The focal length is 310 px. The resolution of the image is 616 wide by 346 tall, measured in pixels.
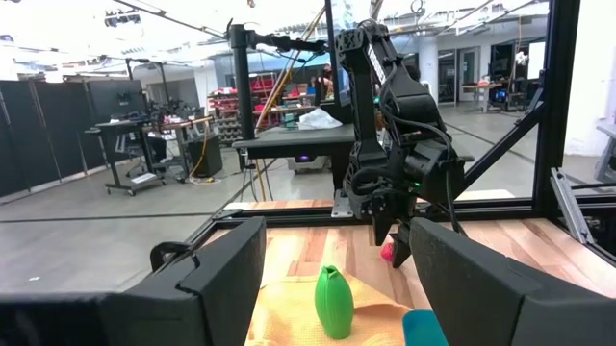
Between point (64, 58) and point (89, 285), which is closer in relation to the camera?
point (89, 285)

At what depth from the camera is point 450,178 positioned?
0.417 metres

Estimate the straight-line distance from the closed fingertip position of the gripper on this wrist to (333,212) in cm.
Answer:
62.7

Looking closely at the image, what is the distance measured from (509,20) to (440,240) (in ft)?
19.238

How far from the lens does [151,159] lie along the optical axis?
4662mm

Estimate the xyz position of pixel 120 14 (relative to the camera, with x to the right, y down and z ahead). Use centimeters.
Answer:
(-287.2, -244.7, 466.2)

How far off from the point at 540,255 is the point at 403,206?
0.865 feet

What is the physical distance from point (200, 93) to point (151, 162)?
4.579 feet

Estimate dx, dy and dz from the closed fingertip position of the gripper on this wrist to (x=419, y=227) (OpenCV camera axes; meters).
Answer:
(0.026, -0.002, -0.007)

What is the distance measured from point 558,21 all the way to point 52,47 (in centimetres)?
620.6

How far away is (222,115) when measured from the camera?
469.1 cm

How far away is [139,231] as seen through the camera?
10.205 ft

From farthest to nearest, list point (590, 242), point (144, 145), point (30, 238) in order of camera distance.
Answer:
point (144, 145) > point (30, 238) > point (590, 242)

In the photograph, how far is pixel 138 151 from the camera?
179.42 inches

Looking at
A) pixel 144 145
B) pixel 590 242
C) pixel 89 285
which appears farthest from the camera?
pixel 144 145

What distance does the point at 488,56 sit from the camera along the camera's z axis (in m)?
4.776

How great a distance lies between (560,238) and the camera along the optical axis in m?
0.561

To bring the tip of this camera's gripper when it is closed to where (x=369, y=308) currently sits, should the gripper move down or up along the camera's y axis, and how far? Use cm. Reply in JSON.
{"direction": "down", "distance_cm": 16.3}

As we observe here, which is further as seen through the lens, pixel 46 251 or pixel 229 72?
pixel 229 72

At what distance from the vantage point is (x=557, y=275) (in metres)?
0.467

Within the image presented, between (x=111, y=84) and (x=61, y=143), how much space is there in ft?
3.864

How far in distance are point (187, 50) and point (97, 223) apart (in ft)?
9.942

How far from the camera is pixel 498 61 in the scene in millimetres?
4761

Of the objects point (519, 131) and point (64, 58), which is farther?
point (64, 58)

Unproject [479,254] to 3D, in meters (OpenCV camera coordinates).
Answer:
(0.041, 0.019, 0.076)

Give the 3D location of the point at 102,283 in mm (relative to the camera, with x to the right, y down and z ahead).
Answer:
(-1521, 780, 2253)

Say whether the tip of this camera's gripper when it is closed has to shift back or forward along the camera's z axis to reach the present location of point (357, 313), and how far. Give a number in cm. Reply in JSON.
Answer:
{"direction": "forward", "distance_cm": 32.1}
